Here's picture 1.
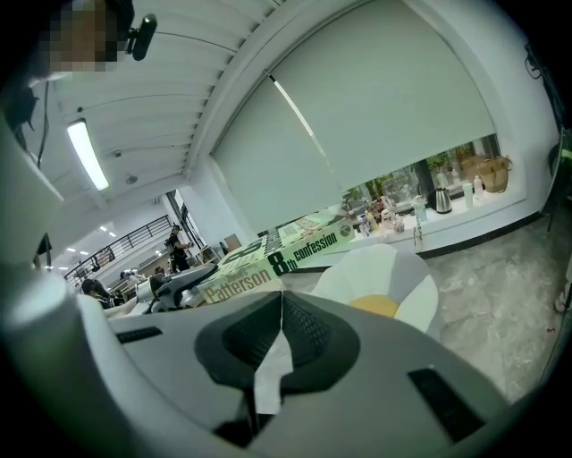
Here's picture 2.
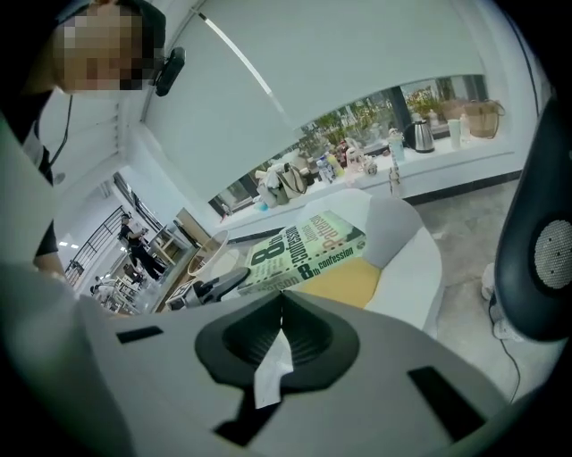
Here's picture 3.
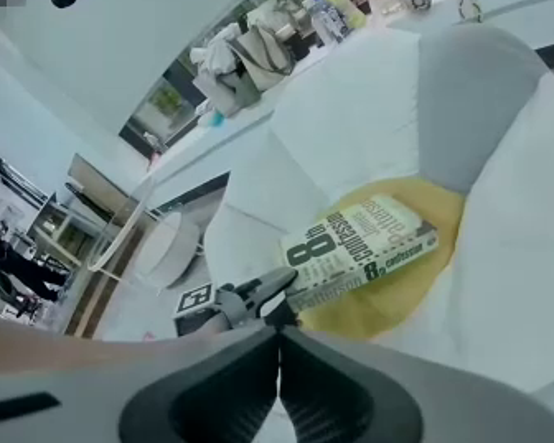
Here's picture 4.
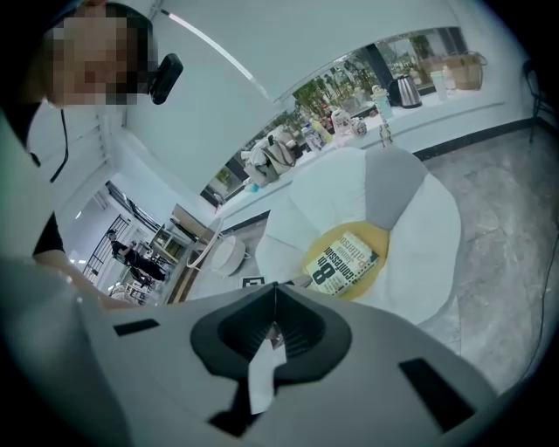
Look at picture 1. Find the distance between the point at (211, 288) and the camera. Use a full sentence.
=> In camera coordinates, the point at (211, 288) has a depth of 18.9 centimeters.
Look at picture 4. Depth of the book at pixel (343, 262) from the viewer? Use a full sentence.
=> The distance from the camera to the book at pixel (343, 262) is 44.5 centimeters.
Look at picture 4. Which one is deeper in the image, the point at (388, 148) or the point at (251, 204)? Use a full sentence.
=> As for the point at (251, 204) and the point at (388, 148), the farther away is the point at (251, 204).
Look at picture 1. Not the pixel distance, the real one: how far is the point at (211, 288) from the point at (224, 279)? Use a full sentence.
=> The vector from the point at (211, 288) to the point at (224, 279) has a length of 2.9 centimeters.
